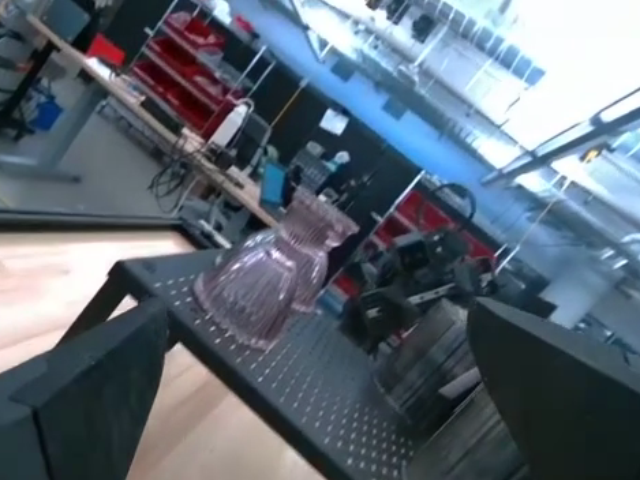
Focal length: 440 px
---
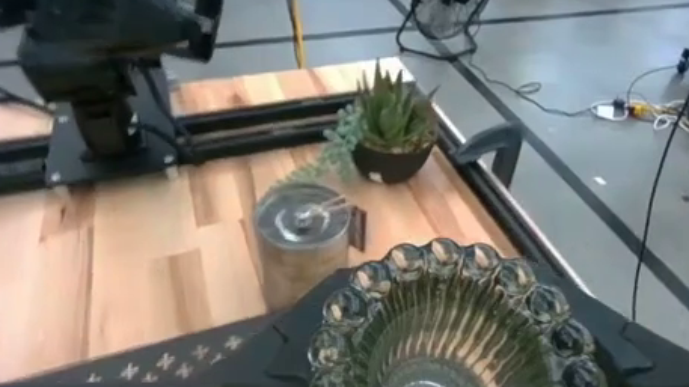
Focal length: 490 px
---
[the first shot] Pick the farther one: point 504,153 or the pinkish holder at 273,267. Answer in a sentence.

The more distant is point 504,153.

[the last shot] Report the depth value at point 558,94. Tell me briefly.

About 2.36 m.

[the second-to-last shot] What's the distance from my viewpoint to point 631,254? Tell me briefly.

Roughly 4.13 m.

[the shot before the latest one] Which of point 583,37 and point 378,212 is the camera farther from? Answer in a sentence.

Point 378,212 is further.

